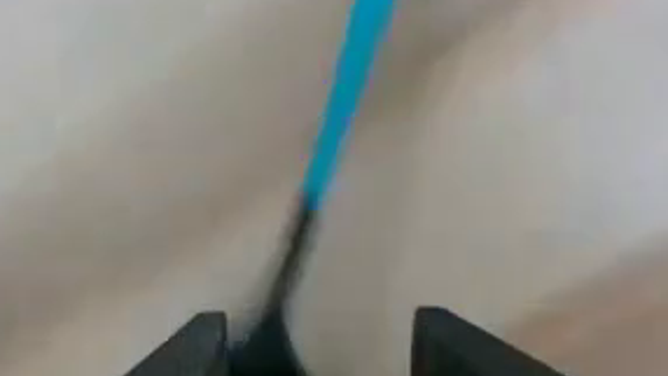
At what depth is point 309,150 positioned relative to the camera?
0.536 ft

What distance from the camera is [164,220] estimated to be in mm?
169

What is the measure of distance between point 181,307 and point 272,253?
25mm

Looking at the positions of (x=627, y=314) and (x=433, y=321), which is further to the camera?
(x=627, y=314)

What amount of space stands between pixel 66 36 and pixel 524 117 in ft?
0.34

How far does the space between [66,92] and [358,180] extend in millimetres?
72

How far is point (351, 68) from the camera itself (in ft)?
0.53

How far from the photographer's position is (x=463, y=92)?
0.16 meters

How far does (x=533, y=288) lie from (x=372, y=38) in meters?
0.06

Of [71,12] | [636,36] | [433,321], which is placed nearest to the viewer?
[433,321]

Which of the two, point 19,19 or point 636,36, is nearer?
point 636,36

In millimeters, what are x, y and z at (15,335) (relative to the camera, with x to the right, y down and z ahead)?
(-78, 36, 176)

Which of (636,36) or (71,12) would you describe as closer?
(636,36)

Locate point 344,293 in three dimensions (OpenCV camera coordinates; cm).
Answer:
(0.2, 2.2, 16.2)

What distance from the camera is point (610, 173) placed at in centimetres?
15.3

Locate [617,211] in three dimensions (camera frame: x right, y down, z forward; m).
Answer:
(0.054, 0.005, 0.153)

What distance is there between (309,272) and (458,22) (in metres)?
0.06

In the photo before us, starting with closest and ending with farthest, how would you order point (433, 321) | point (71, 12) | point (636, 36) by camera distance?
1. point (433, 321)
2. point (636, 36)
3. point (71, 12)

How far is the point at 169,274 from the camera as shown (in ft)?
0.56

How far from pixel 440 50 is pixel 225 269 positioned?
66 mm

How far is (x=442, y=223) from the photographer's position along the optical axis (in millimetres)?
159

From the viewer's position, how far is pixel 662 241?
0.15 meters

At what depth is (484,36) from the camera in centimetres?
15.7
